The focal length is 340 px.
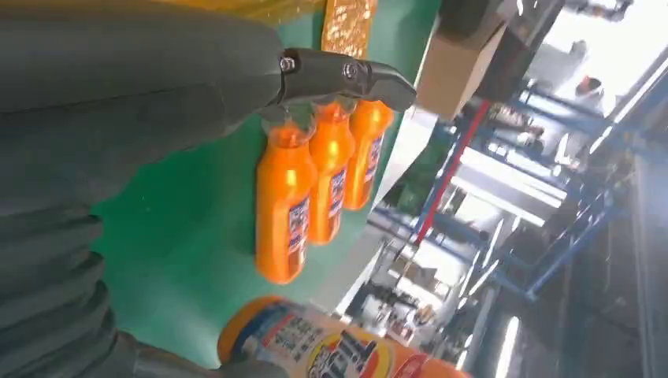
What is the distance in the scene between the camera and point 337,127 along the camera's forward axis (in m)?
0.47

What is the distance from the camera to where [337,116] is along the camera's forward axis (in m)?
0.46

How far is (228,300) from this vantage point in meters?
0.57
